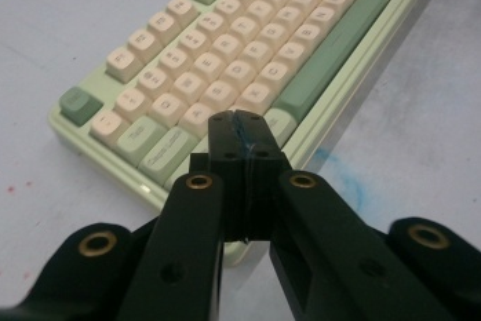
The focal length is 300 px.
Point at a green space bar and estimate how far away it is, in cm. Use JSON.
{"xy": [299, 95], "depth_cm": 16.3}
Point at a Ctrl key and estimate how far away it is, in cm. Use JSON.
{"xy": [80, 105], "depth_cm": 17.0}
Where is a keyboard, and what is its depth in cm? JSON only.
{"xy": [269, 53], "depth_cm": 18.2}
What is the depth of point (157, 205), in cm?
14.9
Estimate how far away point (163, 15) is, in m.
0.198
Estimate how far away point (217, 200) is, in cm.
7.2
